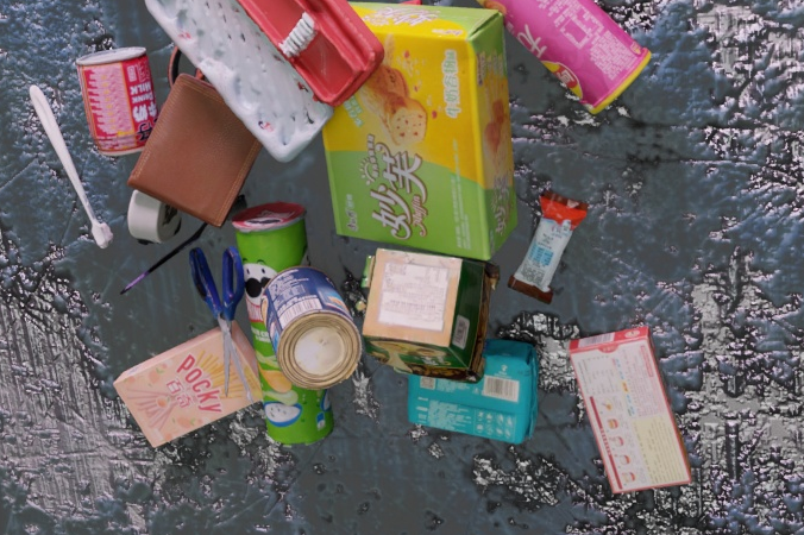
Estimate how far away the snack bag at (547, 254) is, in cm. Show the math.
Endpoints: (566, 198), (526, 295)
True size ≈ 9.7 cm
Size in the image = √((566 − 526)² + (295 − 198)²) = 105 px
Focal length ≈ 1090 px
Distance = focal length × true size / size in the image = 1090 × 9.7 / 105 = 100.7 cm
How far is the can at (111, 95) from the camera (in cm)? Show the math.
Endpoints: (109, 49), (130, 154)
True size ≈ 10.2 cm
Size in the image = √((130 − 109)² + (154 − 49)²) = 107 px
Distance = focal length × true size / size in the image = 1090 × 10.2 / 107 = 103.9 cm
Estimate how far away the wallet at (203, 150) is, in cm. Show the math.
Endpoints: (217, 90), (162, 202)
True size ≈ 11.8 cm
Size in the image = √((217 − 162)² + (202 − 90)²) = 125 px
Distance = focal length × true size / size in the image = 1090 × 11.8 / 125 = 102.9 cm
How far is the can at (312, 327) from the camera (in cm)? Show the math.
Endpoints: (312, 267), (312, 389)
True size ≈ 11.0 cm
Size in the image = 389 − 267 = 122 px
Distance = focal length × true size / size in the image = 1090 × 11.0 / 122 = 98.3 cm
